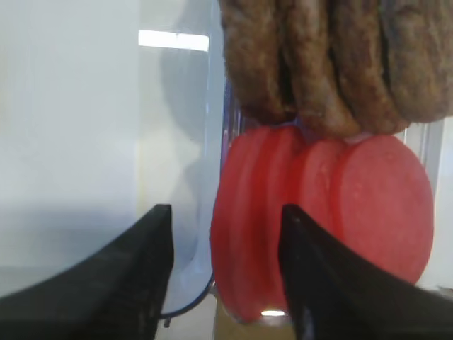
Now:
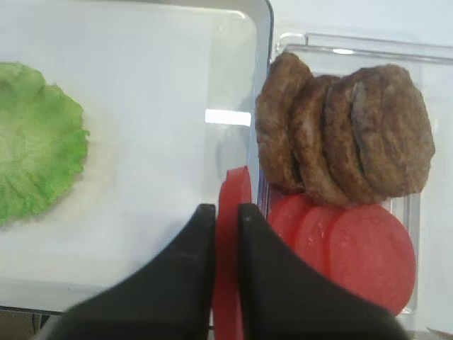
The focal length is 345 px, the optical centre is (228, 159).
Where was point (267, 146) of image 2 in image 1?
[239, 35]
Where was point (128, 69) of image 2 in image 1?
out of view
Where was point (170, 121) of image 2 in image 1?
[86, 14]
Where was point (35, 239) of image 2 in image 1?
out of view
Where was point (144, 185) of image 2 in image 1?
[52, 116]
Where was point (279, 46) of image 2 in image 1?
out of view
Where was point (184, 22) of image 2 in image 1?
out of view
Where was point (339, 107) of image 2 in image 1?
out of view
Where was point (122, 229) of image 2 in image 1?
[23, 183]
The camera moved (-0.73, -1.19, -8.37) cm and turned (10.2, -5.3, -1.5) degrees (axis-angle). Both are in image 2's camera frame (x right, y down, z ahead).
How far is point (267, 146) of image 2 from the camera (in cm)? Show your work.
Same point in image 1: (239, 35)
Lens distortion: small
Without the rotation = (239, 35) rotated by (-10.2, 5.3, 1.5) degrees = (272, 101)
Disparity in y = 101 - 146 = -45 px
Pixels from centre = 101 - 159 = -58 px
Depth = (focal length * move down - pixels from centre * move ahead) / disparity = (345 * (-1.19) - (-58) * (-8.37)) / (-45) = (-410.55 - 485.46) / (-45) = -896.01 / (-45) = 19.9 cm
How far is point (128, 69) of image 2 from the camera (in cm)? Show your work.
Same point in image 1: out of view, so can't triangulate
Depth by eye ~ 28.2 cm
